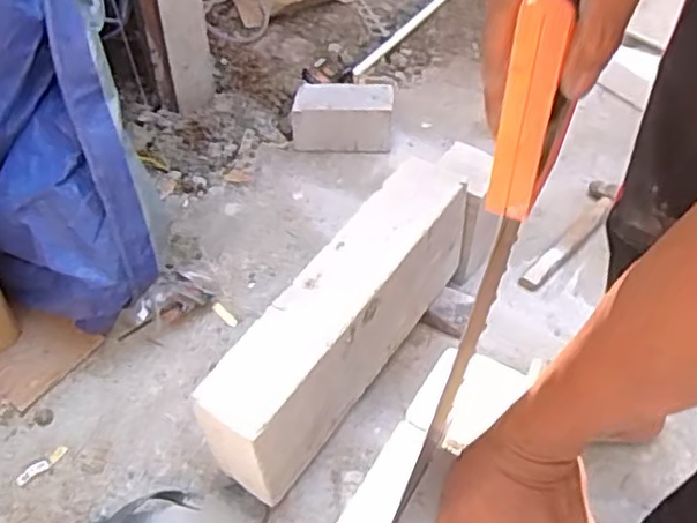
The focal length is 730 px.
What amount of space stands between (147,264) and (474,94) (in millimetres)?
832

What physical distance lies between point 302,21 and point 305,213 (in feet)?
1.990

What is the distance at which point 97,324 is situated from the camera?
1.084 metres

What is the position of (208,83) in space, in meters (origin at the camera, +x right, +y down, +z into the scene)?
(-0.296, -0.373, 1.509)

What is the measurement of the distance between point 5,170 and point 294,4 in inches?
37.15

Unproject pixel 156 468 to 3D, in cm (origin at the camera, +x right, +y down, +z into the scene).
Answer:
(-26.5, 28.4, 98.8)

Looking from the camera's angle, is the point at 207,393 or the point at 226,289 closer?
the point at 207,393

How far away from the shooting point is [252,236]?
128.9cm

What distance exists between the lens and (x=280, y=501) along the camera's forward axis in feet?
3.142

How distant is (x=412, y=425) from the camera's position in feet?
1.661

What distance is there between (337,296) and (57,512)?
475 millimetres

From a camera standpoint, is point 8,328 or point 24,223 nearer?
point 24,223

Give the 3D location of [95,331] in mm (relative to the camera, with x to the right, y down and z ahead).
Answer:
(-395, 110, 1113)

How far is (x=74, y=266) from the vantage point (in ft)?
3.332

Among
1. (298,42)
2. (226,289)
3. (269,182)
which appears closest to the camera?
(226,289)

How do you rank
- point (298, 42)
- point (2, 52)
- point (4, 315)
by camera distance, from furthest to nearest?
point (298, 42) → point (4, 315) → point (2, 52)

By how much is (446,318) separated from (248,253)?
0.358m

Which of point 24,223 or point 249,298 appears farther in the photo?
point 249,298

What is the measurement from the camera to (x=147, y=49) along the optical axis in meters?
1.400

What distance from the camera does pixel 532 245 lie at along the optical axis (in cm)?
124.7

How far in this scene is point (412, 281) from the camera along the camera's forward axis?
1.037 meters

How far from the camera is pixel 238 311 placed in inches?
46.31

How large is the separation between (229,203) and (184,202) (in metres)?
0.087
